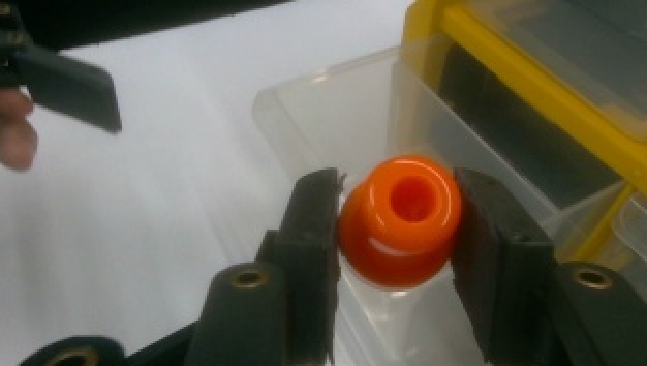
> Point to the cabinet, then give the depth in inches.
(557, 71), 7.2 inches
